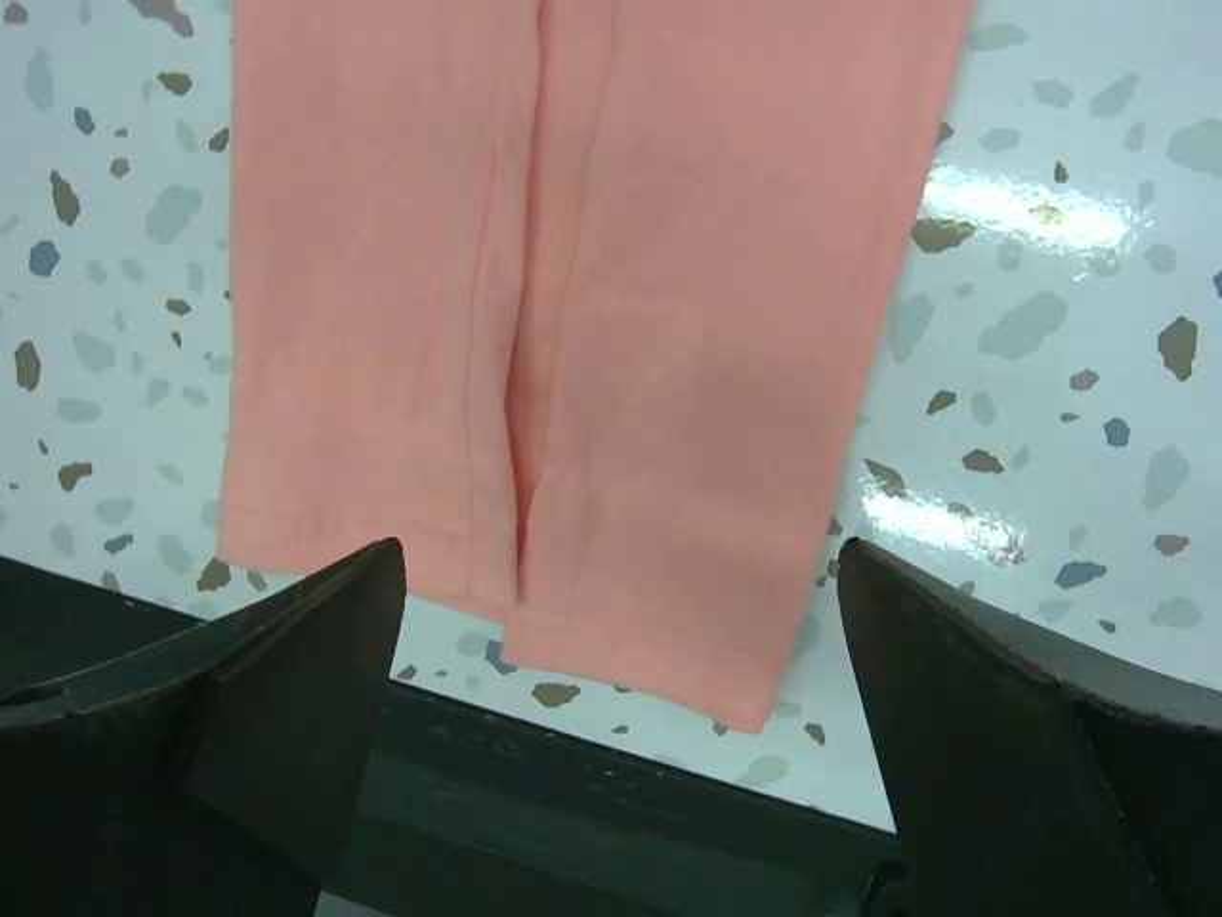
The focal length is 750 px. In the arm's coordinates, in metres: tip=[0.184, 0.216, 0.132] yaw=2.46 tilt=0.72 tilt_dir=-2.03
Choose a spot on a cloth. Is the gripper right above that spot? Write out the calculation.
Cloth: pixel (569, 253)
Where the gripper would land: (688, 462)
Error right in the image: about -0.041 m
Error up in the image: about 0.073 m
Image right, in the arm's axes = (cos(yaw), sin(yaw)) = (cos(2.46), sin(2.46)) = (-0.777, 0.630)
Image up, in the arm's axes = (-sin(yaw), cos(yaw)) = (-0.630, -0.777)
Move = error right * image right + error up * image up = -0.041 * (-0.777, 0.630) + 0.073 * (-0.630, -0.777) = (-0.014, -0.083) m
Target = tip + move = (0.184, 0.216) + (-0.014, -0.083) = (0.170, 0.133) m
Distance to move = sqrt((-0.014)^2 + (-0.083)^2) = 0.084 m
Lined up (within 0.02 m)? 0.084 >= 0.02, so no
